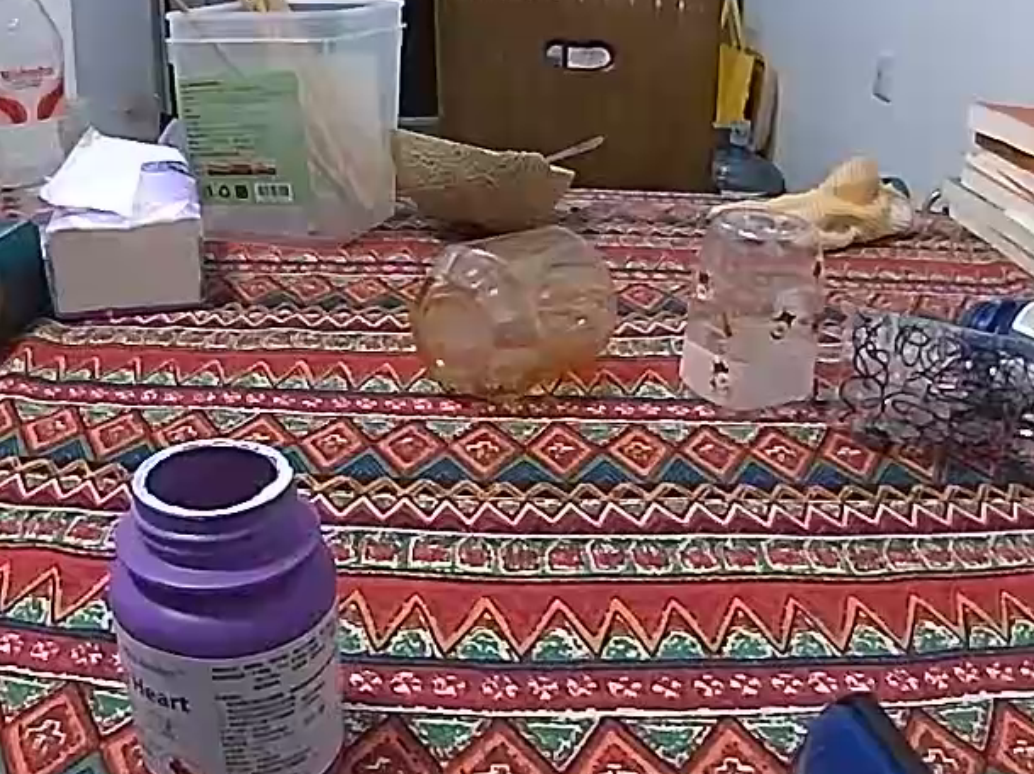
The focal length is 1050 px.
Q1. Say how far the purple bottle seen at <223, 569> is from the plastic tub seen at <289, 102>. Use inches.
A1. 21.1 in

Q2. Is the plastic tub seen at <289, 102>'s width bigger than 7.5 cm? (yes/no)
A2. yes

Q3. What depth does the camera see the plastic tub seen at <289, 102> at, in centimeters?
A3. 72.2 cm

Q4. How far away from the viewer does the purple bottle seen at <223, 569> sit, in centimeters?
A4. 25.5 cm

